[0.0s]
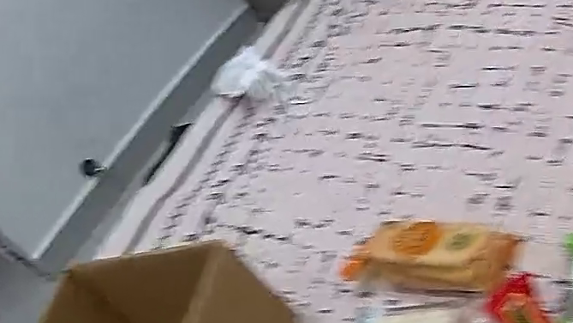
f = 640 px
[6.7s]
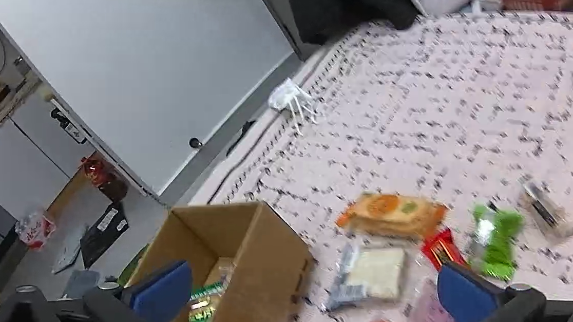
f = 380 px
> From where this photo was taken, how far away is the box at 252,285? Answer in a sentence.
The camera is separated from the box at 252,285 by 30.9 cm.
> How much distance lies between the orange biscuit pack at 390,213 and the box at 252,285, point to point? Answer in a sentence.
The orange biscuit pack at 390,213 and the box at 252,285 are 14.1 cm apart.
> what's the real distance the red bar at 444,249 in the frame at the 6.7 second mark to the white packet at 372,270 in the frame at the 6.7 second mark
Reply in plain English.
Straight-line distance, the red bar at 444,249 in the frame at the 6.7 second mark to the white packet at 372,270 in the frame at the 6.7 second mark: 6.5 cm.
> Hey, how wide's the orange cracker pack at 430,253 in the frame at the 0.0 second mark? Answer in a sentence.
A gripper closing on the orange cracker pack at 430,253 in the frame at the 0.0 second mark needs an opening of about 4.1 cm.
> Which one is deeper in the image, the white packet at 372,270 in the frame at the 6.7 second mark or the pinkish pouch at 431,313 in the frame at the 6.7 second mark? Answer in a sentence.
Given the pinkish pouch at 431,313 in the frame at the 6.7 second mark and the white packet at 372,270 in the frame at the 6.7 second mark, the farther one from the lens is the white packet.
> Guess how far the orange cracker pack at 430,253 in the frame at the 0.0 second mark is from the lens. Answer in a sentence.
Seen from the camera, the orange cracker pack at 430,253 in the frame at the 0.0 second mark lies at a depth of 35.6 cm.
